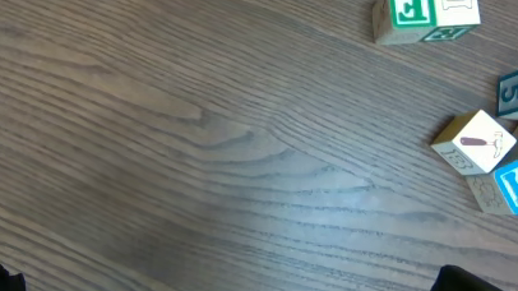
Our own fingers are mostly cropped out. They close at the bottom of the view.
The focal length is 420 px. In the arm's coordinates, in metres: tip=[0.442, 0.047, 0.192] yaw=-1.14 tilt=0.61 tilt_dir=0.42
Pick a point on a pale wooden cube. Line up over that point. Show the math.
Pale wooden cube: pixel (473, 142)
Where the gripper would land: (207, 235)
Error right in the picture ≈ 0.172 m
Error up in the picture ≈ 0.062 m
Picture right, in the arm's axes = (cos(yaw), sin(yaw)) = (cos(-1.14), sin(-1.14)) = (0.418, -0.909)
Picture up, in the arm's axes = (-sin(yaw), cos(yaw)) = (0.909, 0.418)
Move = error right × picture right + error up × picture up = 0.172 × (0.418, -0.909) + 0.062 × (0.909, 0.418) = (0.128, -0.130) m
Target = tip + move = (0.442, 0.047) + (0.128, -0.130) = (0.570, -0.083) m
Distance to move = √(0.128² + (-0.130)²) = 0.182 m
Lined up before moving (within 0.02 m)? 0.182 ≥ 0.02, so no
